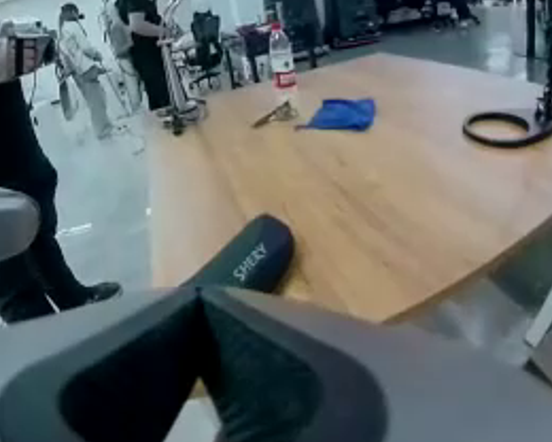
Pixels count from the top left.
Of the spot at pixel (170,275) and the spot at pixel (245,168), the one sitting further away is the spot at pixel (245,168).
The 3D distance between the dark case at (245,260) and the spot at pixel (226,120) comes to 0.627 m.
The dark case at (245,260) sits 0.340 m from the camera.
